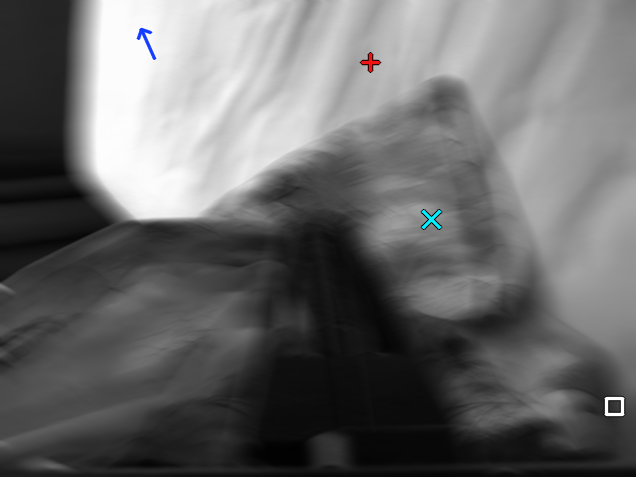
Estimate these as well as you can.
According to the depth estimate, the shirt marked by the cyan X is 32.1 centimetres from the camera.
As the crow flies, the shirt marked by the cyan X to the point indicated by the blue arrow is 46.2 centimetres.
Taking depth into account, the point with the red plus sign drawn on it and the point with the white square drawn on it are 28.7 centimetres apart.
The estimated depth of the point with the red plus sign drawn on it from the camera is 34.5 centimetres.
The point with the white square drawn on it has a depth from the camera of 26.5 centimetres.
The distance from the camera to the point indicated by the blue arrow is 53.9 centimetres.
